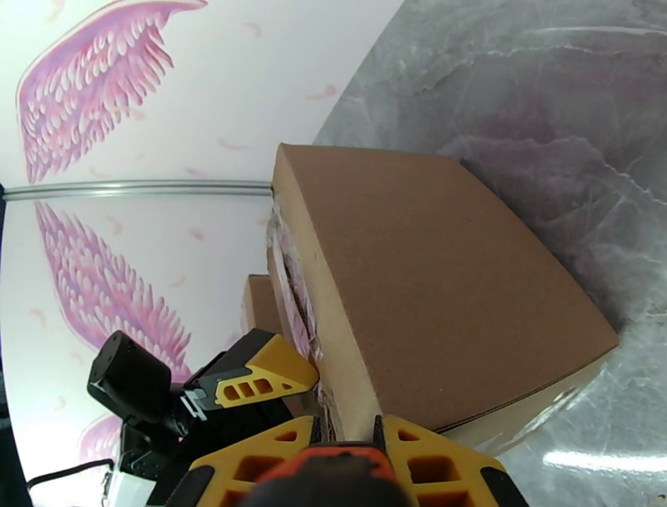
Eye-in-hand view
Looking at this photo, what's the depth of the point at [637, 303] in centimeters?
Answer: 15
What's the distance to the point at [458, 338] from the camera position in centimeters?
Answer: 14
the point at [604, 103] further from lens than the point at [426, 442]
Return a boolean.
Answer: true
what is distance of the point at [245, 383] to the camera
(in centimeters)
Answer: 19
